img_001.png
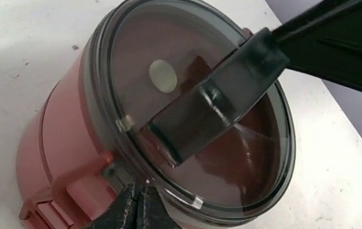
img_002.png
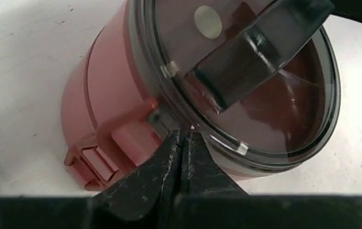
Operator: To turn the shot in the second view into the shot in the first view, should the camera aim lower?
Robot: No.
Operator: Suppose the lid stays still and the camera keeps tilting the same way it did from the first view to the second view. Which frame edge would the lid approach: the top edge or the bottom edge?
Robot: The top edge.
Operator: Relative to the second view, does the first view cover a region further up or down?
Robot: Up.
